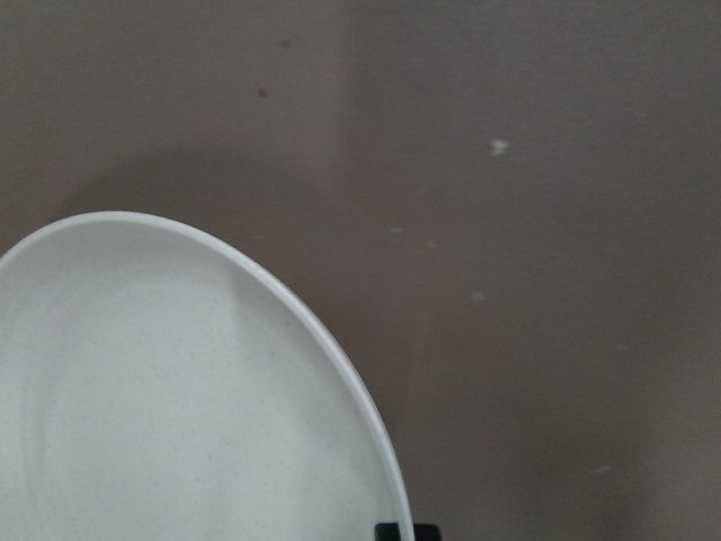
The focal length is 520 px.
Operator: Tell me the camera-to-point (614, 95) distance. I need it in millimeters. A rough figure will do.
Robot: 167
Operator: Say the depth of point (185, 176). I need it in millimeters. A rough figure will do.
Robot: 205
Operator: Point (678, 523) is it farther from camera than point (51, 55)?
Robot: Nope.
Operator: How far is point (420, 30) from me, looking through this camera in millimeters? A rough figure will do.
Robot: 178
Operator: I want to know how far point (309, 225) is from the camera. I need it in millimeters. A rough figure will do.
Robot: 196
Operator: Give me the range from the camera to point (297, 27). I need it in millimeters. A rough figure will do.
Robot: 187
